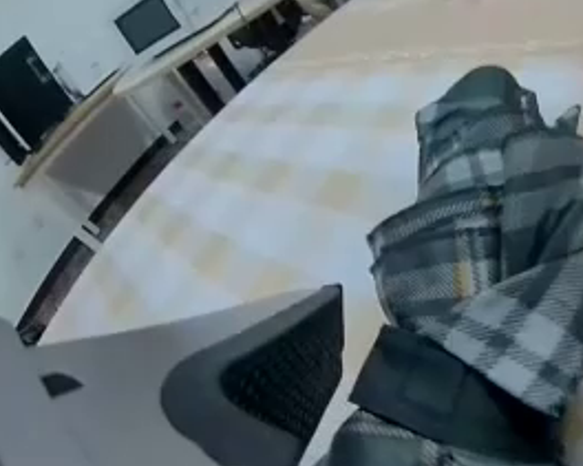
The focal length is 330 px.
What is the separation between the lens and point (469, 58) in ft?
0.730

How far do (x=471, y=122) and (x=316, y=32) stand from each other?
1.501 ft

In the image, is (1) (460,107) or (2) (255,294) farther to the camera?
(2) (255,294)

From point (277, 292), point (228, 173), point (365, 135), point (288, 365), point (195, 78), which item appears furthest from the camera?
point (195, 78)

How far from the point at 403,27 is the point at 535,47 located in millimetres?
184

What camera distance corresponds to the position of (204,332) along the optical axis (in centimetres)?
9.6

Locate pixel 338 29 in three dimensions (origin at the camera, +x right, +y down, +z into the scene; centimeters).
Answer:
(4.7, -28.4, 42.8)

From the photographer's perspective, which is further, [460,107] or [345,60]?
[345,60]

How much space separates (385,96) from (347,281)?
0.161 m

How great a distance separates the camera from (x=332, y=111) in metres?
0.291

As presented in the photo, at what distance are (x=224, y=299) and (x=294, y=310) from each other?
14.2cm

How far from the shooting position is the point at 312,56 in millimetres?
405

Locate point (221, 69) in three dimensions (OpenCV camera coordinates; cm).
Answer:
(-42.6, -83.2, 178.4)

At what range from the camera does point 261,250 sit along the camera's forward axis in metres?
0.240

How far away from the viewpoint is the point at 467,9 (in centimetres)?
27.2

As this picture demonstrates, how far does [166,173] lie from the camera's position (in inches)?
16.54

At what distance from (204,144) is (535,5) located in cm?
39.9

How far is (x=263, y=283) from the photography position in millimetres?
223

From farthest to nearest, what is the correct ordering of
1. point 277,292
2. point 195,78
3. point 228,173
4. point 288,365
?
point 195,78 > point 228,173 > point 277,292 > point 288,365

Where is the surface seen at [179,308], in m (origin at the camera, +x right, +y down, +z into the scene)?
(-0.079, 0.053, 0.262)

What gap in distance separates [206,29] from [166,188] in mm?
1095

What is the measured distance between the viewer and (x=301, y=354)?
0.326ft
